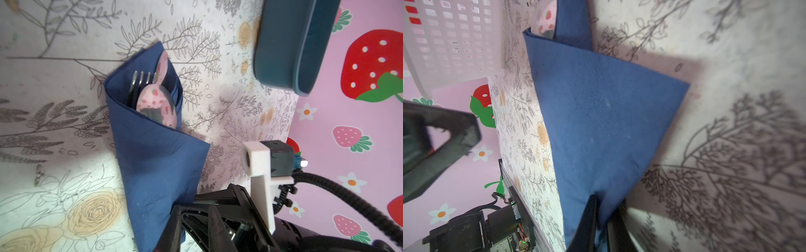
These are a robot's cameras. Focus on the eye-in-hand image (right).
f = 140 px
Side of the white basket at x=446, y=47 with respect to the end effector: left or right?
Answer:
Going by the photo, left.
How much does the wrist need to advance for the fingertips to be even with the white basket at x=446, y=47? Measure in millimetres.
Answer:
148mm from the fingertips.
